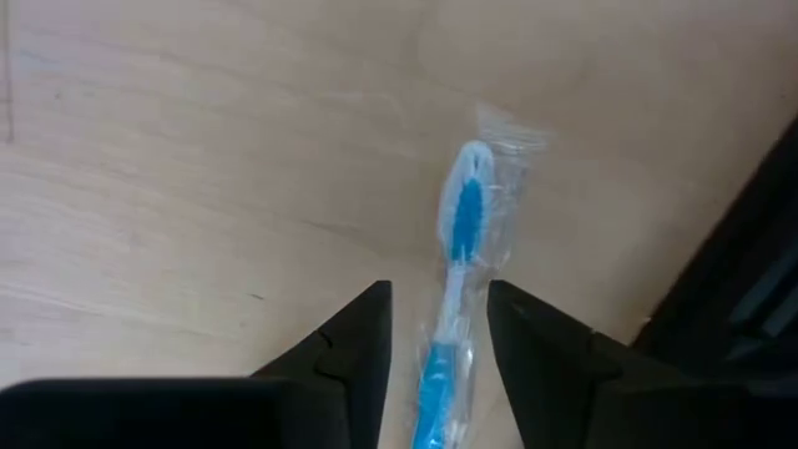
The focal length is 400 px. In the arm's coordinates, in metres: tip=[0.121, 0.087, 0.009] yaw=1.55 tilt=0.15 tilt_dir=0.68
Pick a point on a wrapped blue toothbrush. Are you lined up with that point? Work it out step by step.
Wrapped blue toothbrush: at (464, 225)
Spot straight below the gripper: (428, 256)
Error right in the image ~ 0.011 m
Error up in the image ~ 0.011 m
Image right, in the arm's axes = (cos(yaw), sin(yaw)) = (cos(1.55), sin(1.55)) = (0.021, 1.000)
Image up, in the arm's axes = (-sin(yaw), cos(yaw)) = (-1.000, 0.021)
Move = error right * image right + error up * image up = 0.011 * (0.021, 1.000) + 0.011 * (-1.000, 0.021) = (-0.011, 0.011) m
New position = tip + move = (0.121, 0.087) + (-0.011, 0.011) = (0.110, 0.098) m
Length of the move = sqrt((-0.011)**2 + 0.011**2) = 0.016 m
Lined up (within 0.02 m)? 0.016 < 0.02, so yes
